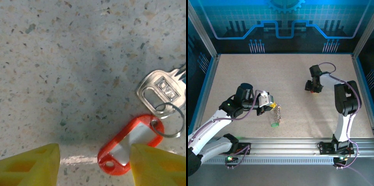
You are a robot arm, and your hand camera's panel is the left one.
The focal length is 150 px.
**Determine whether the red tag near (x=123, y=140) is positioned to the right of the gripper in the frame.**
yes

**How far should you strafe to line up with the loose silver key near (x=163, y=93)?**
38mm right or so.

